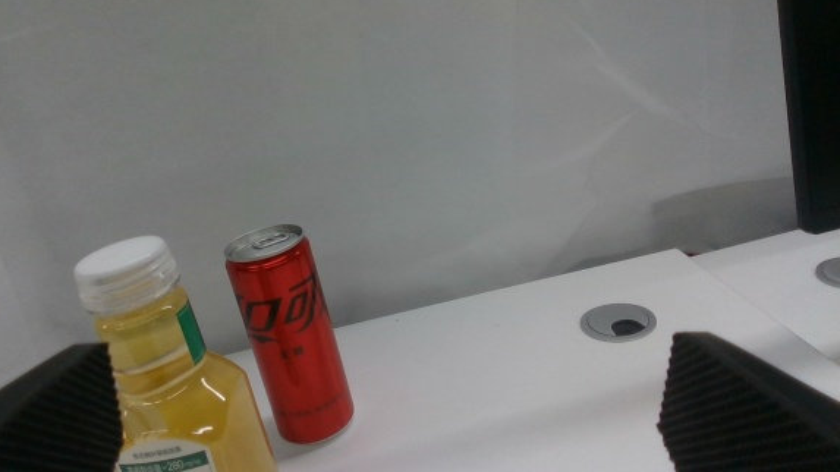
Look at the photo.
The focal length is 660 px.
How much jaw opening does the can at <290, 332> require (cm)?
5.3 centimetres

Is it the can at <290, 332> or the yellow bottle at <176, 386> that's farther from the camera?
the can

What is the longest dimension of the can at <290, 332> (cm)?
15.3 centimetres

